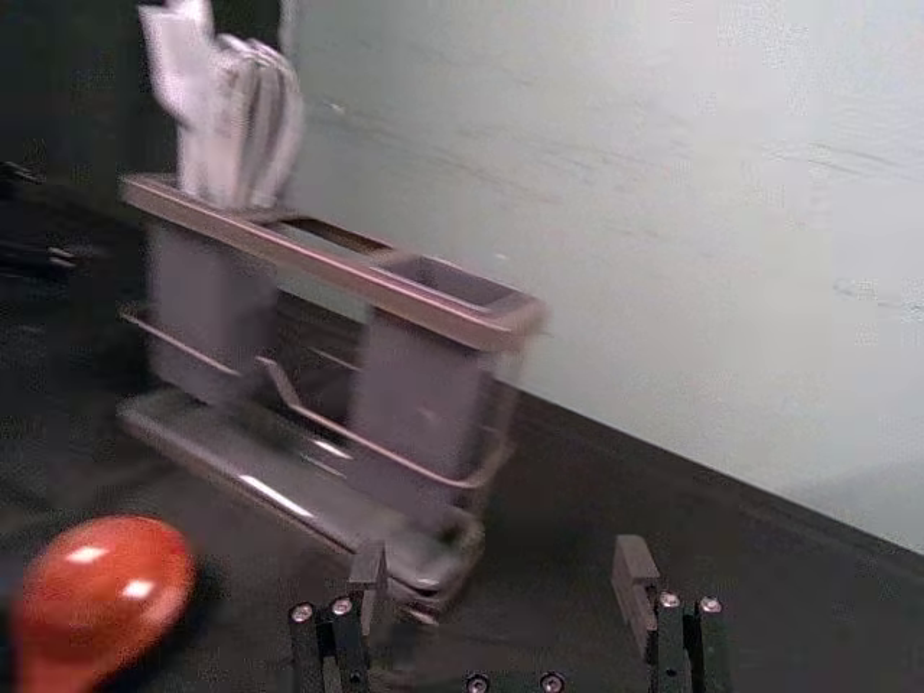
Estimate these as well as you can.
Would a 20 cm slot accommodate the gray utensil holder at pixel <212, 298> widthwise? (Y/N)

Y.

